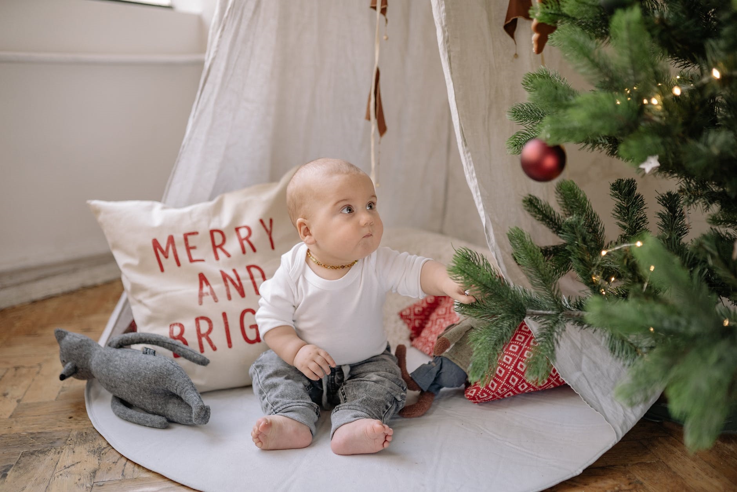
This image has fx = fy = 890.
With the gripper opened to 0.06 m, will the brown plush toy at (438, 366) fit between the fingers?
no

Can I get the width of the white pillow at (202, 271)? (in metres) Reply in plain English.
I'd say 0.39 m.

